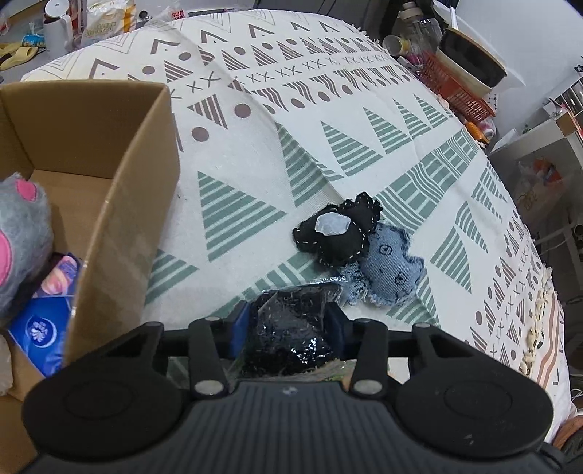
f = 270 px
[request] How far away does the cardboard box seen at 120,190 sit from the point where this was shot?
[reply] 87 mm
[request] Now determine: the surface at 250,169 or the blue denim cushion seen at 392,266, which is farther from the camera?
[reply] the surface at 250,169
[request] the camera and the black stitched cushion seen at 335,232 more than 100 mm apart?
[reply] yes
[request] Which one's further back, the surface at 81,253 or the surface at 89,268?
[reply] the surface at 81,253
[request] Of the patterned cloth seen at 255,153 and the surface at 417,274, is the latter farther from the camera?
[reply] no
[request] distance the patterned cloth seen at 255,153 and the black sequinned packet seen at 292,328
[reply] 152 mm
[request] Distance between the black stitched cushion seen at 335,232 and the blue denim cushion seen at 392,266 please
[reply] 49 mm
[request] Which would the camera see as farther away: the black sequinned packet seen at 292,328 or the surface at 414,250?
[reply] the surface at 414,250
